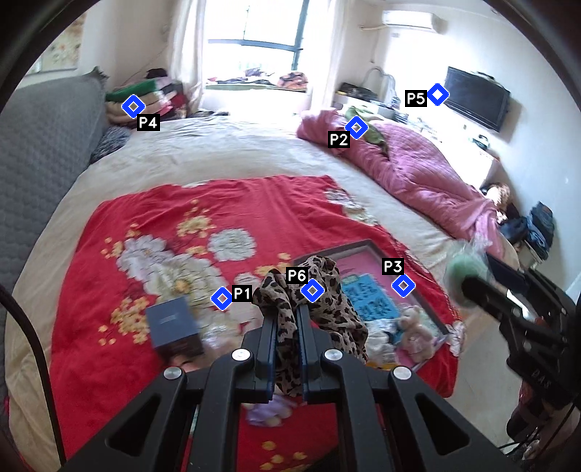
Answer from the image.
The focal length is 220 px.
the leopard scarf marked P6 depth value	121 millimeters
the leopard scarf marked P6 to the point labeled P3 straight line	419 millimeters
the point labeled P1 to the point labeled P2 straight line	1074 millimeters
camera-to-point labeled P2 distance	999 millimeters
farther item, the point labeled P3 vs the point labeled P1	the point labeled P3
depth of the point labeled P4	1106 millimeters
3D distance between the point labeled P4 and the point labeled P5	2978 millimeters
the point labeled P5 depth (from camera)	1601 millimeters
